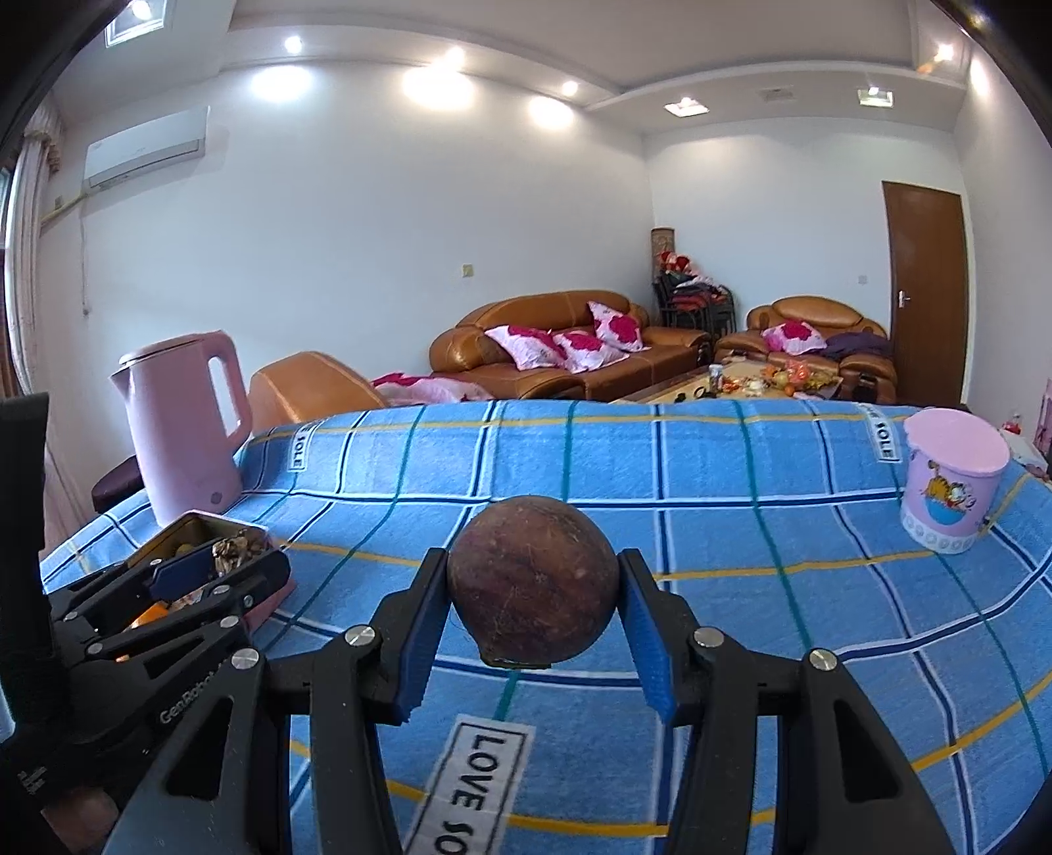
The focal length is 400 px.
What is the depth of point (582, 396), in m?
2.149
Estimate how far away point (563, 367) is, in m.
2.244
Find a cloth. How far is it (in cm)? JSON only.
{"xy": [747, 503], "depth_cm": 28.5}
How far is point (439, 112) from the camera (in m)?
2.037
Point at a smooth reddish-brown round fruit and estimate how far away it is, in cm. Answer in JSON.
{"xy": [531, 568], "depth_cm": 9.5}
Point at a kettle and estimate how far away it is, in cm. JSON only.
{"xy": [184, 446], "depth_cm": 32.9}
